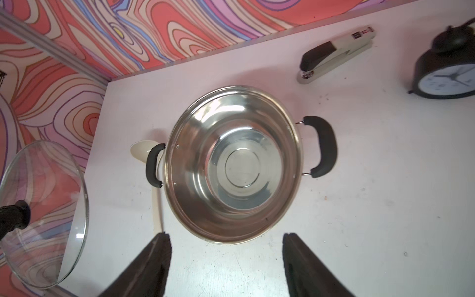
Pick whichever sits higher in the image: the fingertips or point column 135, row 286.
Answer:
the fingertips
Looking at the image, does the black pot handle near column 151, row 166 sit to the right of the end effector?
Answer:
no
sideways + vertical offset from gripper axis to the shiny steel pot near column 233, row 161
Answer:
right: 0.6 centimetres, down: 12.4 centimetres
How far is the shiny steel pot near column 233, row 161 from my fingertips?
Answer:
31.8 centimetres
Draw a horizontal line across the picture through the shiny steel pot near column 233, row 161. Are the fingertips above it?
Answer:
no
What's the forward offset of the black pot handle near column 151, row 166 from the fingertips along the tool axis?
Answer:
23.3 centimetres
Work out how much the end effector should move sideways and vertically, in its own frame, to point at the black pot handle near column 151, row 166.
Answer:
left: 16.7 centimetres, down: 10.0 centimetres
